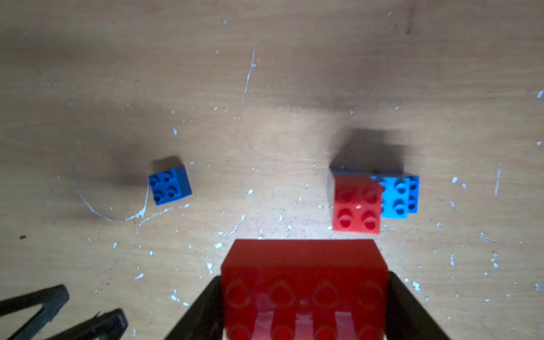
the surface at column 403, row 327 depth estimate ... 73mm
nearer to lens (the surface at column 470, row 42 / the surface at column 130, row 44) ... The surface at column 470, row 42
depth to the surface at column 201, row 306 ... 82mm
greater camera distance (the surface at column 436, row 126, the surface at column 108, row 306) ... The surface at column 108, row 306
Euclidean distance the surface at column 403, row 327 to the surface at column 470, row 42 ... 260mm
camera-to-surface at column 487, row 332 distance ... 225mm
